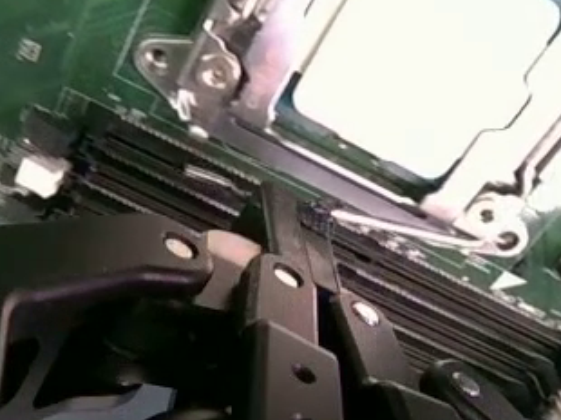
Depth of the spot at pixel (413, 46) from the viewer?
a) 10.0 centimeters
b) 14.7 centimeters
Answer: b
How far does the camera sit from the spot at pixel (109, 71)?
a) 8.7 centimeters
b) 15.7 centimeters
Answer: b
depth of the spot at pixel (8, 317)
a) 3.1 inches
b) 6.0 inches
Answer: a
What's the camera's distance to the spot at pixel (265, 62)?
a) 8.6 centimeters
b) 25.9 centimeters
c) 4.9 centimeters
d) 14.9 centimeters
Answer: d
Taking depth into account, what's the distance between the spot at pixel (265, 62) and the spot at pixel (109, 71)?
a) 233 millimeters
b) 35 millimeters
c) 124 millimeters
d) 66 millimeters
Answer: b
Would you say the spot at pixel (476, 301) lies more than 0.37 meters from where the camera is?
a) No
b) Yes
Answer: a
